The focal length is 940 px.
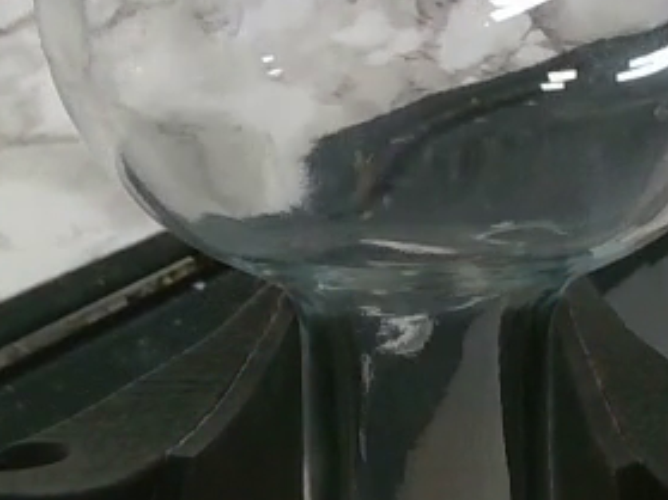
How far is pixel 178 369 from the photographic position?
0.101 m

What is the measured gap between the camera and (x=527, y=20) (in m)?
0.084

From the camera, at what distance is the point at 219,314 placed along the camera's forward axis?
33.9cm

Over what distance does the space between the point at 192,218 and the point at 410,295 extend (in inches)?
0.98

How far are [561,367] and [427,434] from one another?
0.022 m

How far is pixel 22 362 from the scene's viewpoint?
30.3 centimetres

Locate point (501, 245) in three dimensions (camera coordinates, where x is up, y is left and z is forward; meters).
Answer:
(0.001, -0.017, 0.095)

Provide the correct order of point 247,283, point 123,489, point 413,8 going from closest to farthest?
point 123,489 < point 413,8 < point 247,283

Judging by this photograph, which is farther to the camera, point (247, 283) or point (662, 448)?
point (247, 283)

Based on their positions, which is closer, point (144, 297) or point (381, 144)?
point (381, 144)

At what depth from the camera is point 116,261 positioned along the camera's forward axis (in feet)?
1.008

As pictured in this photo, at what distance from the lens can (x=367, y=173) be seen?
0.302ft

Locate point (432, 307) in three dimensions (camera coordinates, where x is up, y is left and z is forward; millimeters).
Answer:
(-6, -11, 106)

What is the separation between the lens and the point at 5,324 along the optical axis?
294mm

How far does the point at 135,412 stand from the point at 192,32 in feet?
0.116

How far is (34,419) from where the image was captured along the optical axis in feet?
1.021

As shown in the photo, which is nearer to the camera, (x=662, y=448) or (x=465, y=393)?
(x=662, y=448)

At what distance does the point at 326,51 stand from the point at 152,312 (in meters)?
0.246

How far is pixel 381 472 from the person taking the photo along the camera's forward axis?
4.57 inches

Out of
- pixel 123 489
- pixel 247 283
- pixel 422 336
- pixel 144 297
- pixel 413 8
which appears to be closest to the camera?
pixel 123 489

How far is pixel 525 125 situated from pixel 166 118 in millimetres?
36

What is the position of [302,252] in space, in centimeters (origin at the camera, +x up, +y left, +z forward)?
(0.0, 0.3, 10.0)
